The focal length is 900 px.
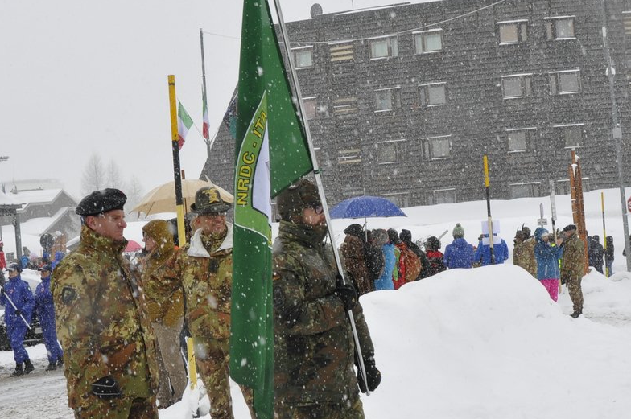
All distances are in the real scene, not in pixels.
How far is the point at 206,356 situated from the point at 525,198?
135ft

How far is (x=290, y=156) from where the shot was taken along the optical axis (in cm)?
435

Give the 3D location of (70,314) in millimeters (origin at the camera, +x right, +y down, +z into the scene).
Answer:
(-1244, 536, 4532)

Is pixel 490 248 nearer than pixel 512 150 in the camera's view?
Yes

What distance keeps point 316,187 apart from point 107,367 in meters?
1.41

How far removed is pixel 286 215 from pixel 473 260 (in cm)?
1745

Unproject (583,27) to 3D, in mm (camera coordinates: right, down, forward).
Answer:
(13872, -9417, 46720)

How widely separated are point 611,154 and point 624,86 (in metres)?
3.66

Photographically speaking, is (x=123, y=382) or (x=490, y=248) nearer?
(x=123, y=382)

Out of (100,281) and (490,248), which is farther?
(490,248)

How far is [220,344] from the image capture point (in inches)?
241

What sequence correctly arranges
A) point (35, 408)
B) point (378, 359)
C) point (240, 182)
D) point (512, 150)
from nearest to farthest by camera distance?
point (240, 182)
point (378, 359)
point (35, 408)
point (512, 150)

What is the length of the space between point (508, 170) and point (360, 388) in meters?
43.5

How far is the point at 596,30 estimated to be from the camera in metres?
46.6

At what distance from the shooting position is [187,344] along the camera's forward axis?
32.8 ft

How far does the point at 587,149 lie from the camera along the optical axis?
4628 centimetres

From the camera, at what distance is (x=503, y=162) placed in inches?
1840

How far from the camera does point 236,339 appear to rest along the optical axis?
13.8 ft

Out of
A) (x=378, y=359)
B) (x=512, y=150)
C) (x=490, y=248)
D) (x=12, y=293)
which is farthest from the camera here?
(x=512, y=150)

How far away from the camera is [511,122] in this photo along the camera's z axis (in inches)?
1839

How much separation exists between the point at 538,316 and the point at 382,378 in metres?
3.85

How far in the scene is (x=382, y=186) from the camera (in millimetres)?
48024

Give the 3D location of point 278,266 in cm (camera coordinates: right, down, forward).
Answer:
(-17, 27, 426)
